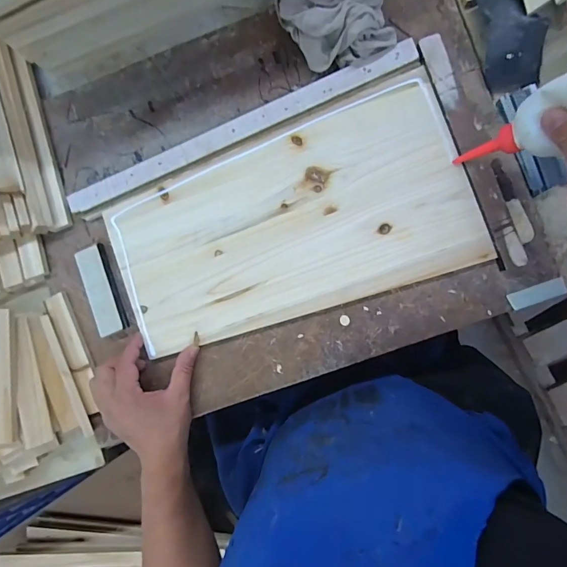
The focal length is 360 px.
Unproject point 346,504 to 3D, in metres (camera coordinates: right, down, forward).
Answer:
(0.049, 0.169, 0.270)

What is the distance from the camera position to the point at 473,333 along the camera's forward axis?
1.10 meters

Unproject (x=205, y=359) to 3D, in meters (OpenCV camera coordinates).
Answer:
(-0.097, 0.095, 0.455)

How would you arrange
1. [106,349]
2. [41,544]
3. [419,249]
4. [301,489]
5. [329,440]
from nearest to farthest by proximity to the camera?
[301,489]
[329,440]
[419,249]
[106,349]
[41,544]

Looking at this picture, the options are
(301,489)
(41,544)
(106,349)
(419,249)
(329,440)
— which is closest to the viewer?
(301,489)

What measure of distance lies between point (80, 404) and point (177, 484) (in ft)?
0.52

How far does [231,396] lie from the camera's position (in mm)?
443

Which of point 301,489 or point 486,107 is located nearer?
point 301,489

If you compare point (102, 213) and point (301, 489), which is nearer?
point (301, 489)

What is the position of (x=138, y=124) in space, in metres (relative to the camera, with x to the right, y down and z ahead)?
(-0.185, -0.203, 0.486)

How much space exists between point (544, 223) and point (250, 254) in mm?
350

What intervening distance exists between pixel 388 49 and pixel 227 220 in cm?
27.5

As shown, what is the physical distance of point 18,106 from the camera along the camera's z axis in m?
0.48

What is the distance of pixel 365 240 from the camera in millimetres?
427

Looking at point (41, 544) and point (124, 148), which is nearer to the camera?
point (124, 148)

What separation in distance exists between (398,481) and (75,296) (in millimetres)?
432

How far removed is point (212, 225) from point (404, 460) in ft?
1.08

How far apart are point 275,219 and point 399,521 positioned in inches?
12.83

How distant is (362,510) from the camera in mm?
262

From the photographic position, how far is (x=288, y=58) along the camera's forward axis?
46.4cm

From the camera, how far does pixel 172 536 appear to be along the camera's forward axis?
0.39m

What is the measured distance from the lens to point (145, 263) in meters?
0.46

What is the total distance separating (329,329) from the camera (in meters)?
0.44
